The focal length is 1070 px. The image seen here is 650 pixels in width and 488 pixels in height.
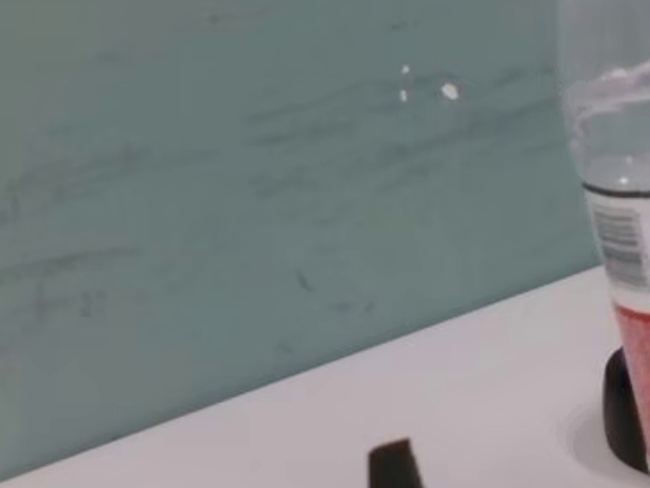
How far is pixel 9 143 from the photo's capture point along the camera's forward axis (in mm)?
523

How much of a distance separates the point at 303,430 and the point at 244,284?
9.3 cm

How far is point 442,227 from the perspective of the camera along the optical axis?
0.589 meters

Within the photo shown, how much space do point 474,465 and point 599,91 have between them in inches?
7.72

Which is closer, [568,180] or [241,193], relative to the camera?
[241,193]

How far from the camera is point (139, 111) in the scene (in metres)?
0.536

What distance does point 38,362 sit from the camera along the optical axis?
0.546 meters

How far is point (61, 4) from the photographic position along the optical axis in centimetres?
51.7

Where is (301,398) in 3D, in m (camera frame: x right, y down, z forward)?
(-0.012, 0.079, 0.548)

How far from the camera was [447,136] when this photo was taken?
1.904 feet

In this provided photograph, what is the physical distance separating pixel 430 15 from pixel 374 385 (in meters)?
0.197

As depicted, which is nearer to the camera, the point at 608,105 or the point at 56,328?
the point at 608,105

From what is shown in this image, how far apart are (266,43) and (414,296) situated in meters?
0.161

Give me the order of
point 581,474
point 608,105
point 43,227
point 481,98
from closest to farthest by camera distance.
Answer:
point 608,105, point 581,474, point 43,227, point 481,98

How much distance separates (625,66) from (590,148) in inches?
1.00

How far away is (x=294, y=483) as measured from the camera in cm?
46.1

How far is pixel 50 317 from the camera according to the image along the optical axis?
21.41 inches

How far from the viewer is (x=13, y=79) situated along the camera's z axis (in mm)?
518

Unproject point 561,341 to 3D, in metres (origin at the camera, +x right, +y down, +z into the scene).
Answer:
(0.118, 0.048, 0.528)

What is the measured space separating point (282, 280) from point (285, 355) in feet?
0.136

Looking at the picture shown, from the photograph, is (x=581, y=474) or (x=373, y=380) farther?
(x=373, y=380)

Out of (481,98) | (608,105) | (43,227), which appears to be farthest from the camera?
(481,98)

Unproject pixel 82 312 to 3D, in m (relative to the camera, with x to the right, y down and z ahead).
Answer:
(-0.122, 0.034, 0.547)
